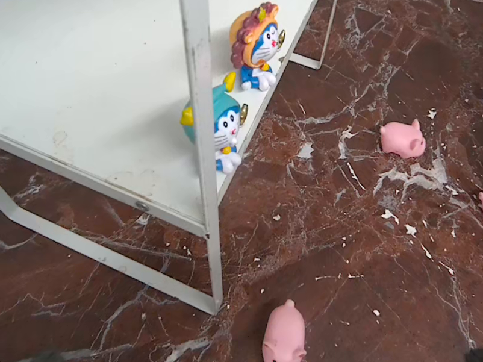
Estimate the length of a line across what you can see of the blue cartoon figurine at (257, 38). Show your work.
Actual size ≈ 4.9 cm
Opposite edges: (257, 7), (257, 89)
Size in pixels = 89 - 7 = 82 px
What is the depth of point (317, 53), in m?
0.504
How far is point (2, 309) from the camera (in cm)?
32.5
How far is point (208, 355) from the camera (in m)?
0.319
